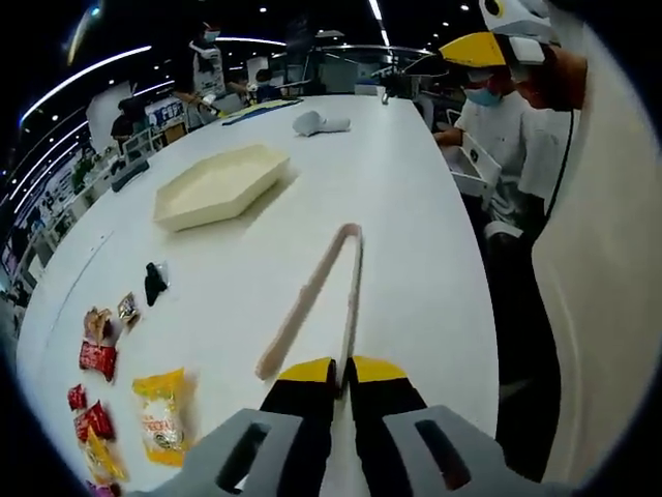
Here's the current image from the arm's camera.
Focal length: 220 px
**Question:** Checking: how far is the surface at [489, 384] from my camera right now?
[1] 0.10 metres
[2] 0.29 metres
[3] 0.17 metres
**Answer:** 1

**Question:** Need to know if the surface at [445, 332] is further from the camera than the surface at [473, 153].
[1] No
[2] Yes
**Answer:** 1

**Question:** Given 8.9 metres, is the surface at [380, 72] nearer the camera than that?
[1] Yes
[2] No
**Answer:** 1

**Question:** Answer this for the image: the surface at [291, 382] closer to the camera than the surface at [306, 284]?
[1] Yes
[2] No
**Answer:** 1

**Question:** what is distance of the surface at [207, 333] to the camera
[1] 0.04 metres
[2] 0.13 metres
[3] 0.07 metres
**Answer:** 2

